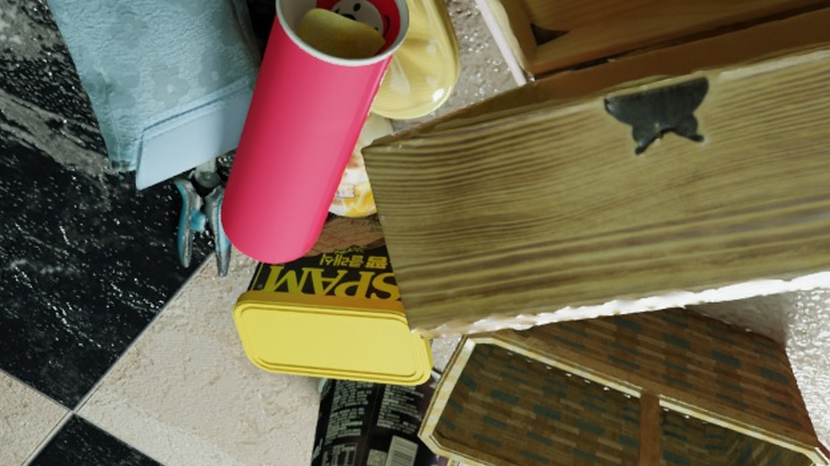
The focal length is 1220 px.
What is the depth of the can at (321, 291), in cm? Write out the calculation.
Opposite edges: (240, 341), (428, 341)
True span ≈ 13.5 cm
Span in the image = 428 − 240 = 188 px
Depth = focal length × true span ÷ span in the image = 1220 × 13.5 ÷ 188 = 87.6 cm
